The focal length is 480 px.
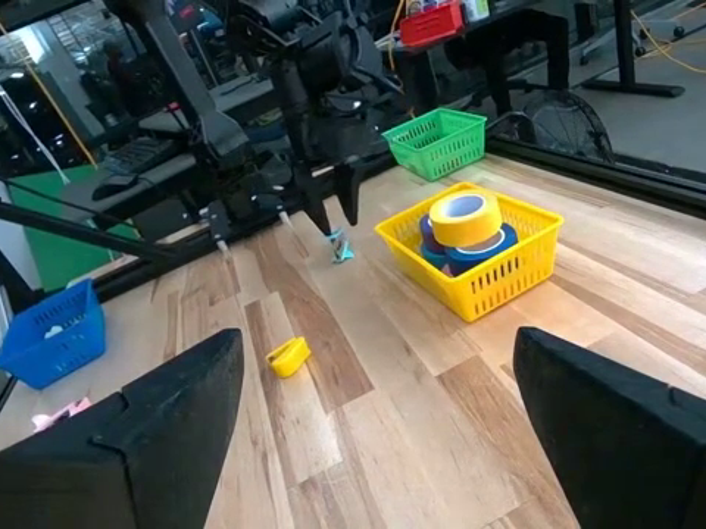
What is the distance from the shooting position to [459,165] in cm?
69.0

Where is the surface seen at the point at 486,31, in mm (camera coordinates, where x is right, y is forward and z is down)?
(708, 2555, -1245)

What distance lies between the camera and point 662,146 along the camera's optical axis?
7.611ft

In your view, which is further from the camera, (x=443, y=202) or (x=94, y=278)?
(x=94, y=278)

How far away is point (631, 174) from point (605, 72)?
3.420m

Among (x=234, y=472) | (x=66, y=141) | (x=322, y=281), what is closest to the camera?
(x=234, y=472)

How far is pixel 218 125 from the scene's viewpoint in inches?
27.18

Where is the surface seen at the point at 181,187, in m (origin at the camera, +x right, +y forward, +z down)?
(-0.408, 1.121, -0.183)

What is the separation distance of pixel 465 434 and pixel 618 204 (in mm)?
304

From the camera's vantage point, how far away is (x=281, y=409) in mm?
395

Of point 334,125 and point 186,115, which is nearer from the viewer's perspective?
point 334,125

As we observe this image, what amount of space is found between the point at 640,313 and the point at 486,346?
0.112 metres

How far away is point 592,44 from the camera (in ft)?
11.872

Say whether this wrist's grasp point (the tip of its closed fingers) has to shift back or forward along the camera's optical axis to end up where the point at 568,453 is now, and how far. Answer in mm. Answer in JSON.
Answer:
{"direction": "back", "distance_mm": 22}

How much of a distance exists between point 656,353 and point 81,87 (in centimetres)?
368.1

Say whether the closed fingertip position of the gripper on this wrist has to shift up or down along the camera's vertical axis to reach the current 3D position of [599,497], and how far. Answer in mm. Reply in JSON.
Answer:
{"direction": "down", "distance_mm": 20}

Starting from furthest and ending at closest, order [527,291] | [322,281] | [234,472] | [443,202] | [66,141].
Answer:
[66,141], [322,281], [443,202], [527,291], [234,472]

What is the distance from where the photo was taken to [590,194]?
51.4 cm

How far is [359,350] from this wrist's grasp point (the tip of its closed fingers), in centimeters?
32.2

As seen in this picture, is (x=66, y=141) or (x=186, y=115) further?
(x=66, y=141)

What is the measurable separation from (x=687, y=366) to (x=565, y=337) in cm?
7.7

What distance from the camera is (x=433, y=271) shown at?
40.2 centimetres

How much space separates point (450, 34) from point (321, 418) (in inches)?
92.89

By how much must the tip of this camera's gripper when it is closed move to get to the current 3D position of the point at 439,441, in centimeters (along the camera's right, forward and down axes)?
(4.9, 20.8, 9.9)

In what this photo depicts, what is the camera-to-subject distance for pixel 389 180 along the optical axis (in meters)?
0.762

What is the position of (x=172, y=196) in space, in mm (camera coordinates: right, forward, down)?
(-432, 1127, -163)

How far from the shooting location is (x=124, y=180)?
3.648 feet
